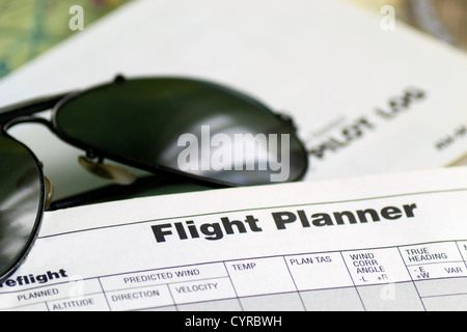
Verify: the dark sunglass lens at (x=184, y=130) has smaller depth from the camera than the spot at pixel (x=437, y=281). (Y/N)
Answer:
N
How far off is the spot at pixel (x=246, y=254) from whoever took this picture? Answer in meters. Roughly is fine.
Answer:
0.19 meters
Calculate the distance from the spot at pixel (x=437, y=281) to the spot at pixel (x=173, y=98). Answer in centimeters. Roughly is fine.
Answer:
8 centimeters
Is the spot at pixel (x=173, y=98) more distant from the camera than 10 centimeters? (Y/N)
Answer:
Y
